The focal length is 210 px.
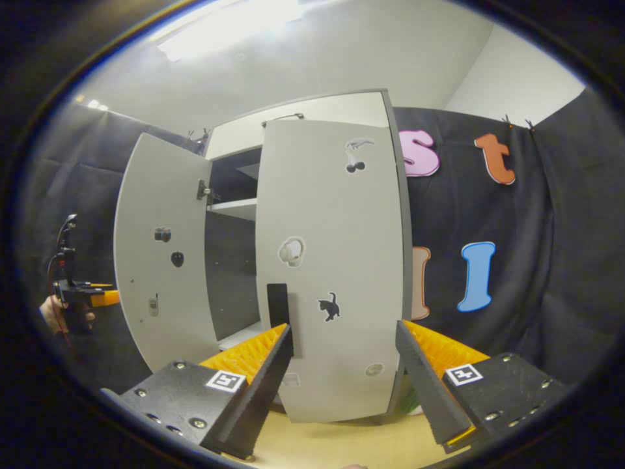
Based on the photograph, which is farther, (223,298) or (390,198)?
(223,298)

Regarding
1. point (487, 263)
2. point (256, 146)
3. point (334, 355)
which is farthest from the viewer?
point (487, 263)

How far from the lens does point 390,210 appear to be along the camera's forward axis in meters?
0.36

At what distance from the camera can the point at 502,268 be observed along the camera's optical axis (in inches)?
22.31

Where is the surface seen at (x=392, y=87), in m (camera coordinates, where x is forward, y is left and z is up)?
(1.521, -0.742, 1.725)

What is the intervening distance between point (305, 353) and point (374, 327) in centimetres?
15.6

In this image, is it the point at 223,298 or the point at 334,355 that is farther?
the point at 223,298

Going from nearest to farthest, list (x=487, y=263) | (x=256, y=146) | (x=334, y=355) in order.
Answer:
(x=334, y=355) → (x=256, y=146) → (x=487, y=263)

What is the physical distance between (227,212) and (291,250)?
29.7 centimetres

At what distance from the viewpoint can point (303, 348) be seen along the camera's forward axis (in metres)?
0.36

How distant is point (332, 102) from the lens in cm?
43.5

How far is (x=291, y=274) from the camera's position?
0.37 metres

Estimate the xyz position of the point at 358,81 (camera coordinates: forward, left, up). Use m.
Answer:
(1.495, -0.379, 1.708)

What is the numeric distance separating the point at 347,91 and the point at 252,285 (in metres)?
0.77

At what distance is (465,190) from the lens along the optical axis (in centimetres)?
62.5

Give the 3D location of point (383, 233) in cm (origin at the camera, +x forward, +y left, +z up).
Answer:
(36.5, -13.0, 0.2)

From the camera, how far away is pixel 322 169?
379 millimetres

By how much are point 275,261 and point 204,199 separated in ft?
0.98

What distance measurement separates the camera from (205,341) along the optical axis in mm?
445

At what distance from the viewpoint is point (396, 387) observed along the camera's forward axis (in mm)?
330

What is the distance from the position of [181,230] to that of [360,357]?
1.663 ft

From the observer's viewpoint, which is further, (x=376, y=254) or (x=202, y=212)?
(x=202, y=212)

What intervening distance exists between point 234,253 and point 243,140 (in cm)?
38.5
